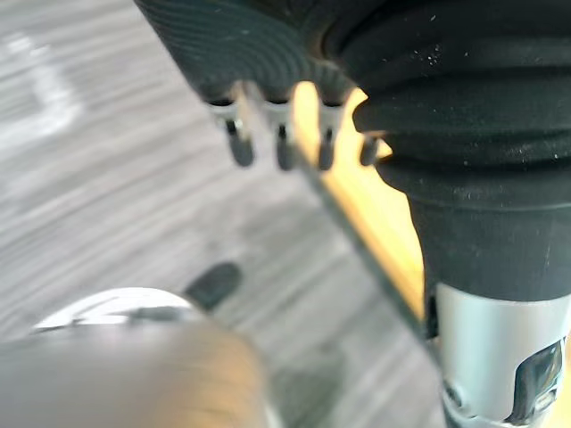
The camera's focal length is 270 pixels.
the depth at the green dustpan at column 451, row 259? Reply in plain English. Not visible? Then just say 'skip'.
skip
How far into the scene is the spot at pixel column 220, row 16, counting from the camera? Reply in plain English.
It's about 0.072 metres away.
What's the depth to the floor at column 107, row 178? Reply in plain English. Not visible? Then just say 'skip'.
It's about 0.494 metres away.
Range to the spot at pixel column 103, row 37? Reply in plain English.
About 0.558 metres from the camera.
